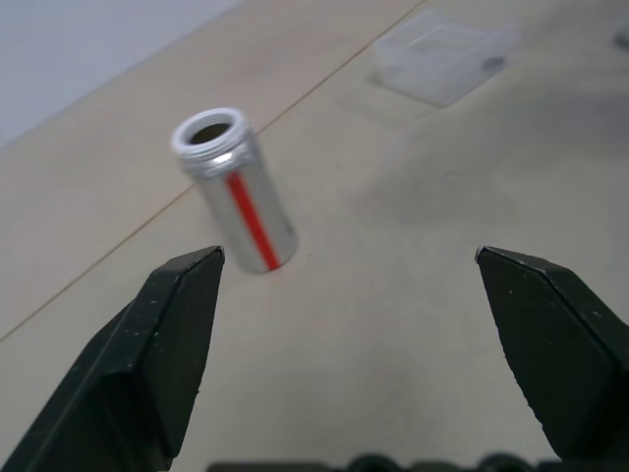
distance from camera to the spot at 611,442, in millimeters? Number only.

62

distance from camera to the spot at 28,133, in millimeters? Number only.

564

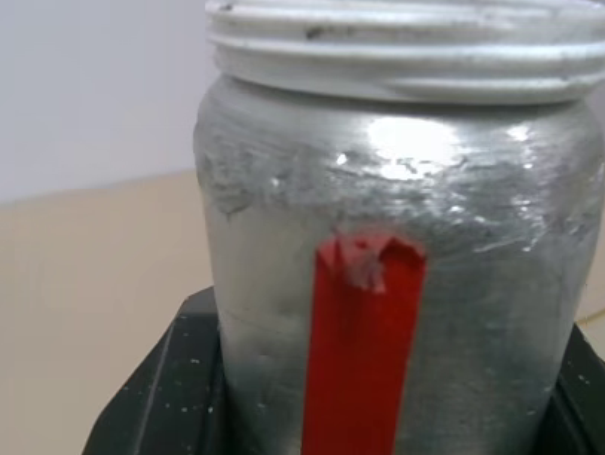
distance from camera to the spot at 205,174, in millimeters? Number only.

63

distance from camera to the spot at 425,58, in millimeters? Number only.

54

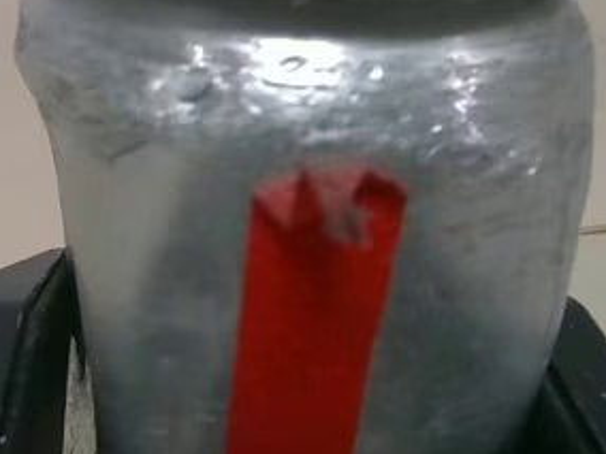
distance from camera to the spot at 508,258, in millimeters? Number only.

63

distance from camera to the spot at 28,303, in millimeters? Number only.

75

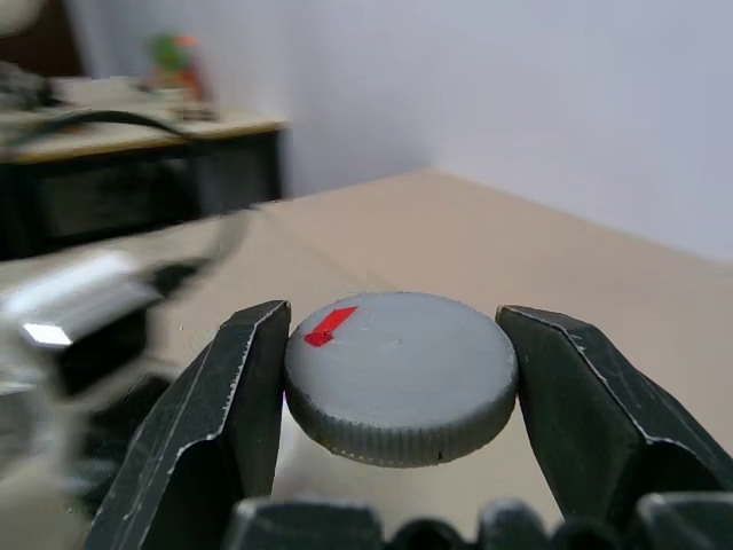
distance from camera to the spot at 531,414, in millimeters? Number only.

87

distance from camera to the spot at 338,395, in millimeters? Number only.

80

